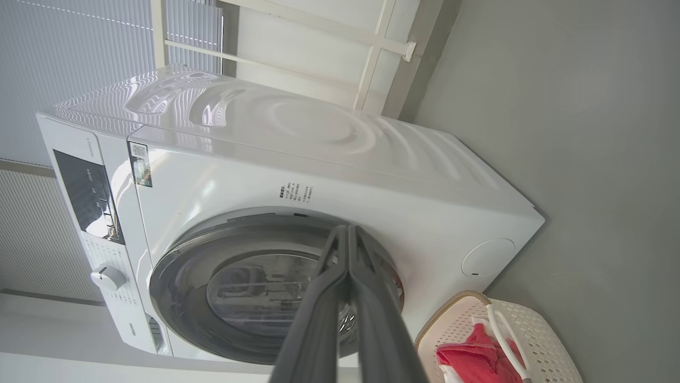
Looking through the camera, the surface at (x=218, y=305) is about 21.3in away.
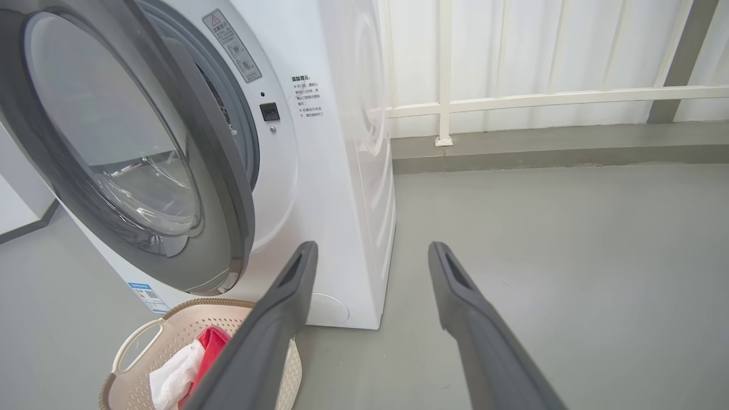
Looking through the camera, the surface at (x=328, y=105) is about 13.1in away.
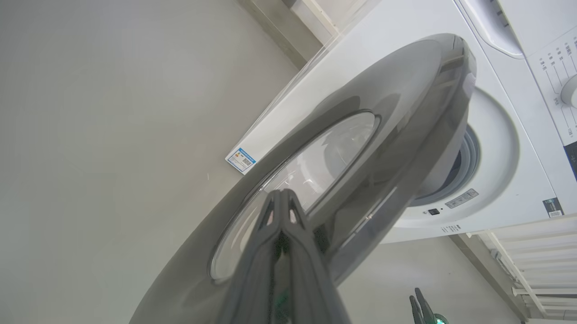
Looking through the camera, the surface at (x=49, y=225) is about 18.4in away.
